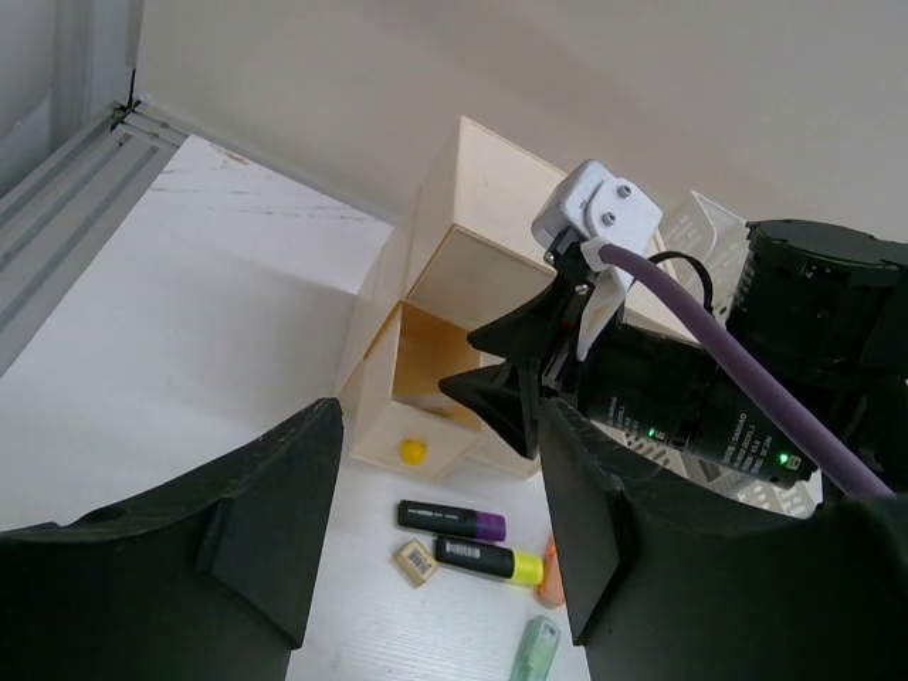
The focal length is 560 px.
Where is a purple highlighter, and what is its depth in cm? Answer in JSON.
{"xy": [451, 521], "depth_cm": 49.5}
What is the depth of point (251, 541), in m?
0.09
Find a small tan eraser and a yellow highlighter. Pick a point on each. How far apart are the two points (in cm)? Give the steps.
Small tan eraser: at (414, 562), depth ≈ 45.6 cm
Yellow highlighter: at (488, 561), depth ≈ 48.9 cm
Difference across the image ≈ 6.4 cm
Depth difference = 48.9 - 45.6 = 3.3 cm
Distance = sqrt(difference across the image^2 + depth difference^2) = sqrt(6.4^2 + 3.3^2) = 7.2 cm
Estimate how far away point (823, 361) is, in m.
0.22
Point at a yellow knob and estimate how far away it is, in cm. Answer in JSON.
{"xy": [412, 451], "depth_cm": 38.7}
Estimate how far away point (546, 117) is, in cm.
67.4
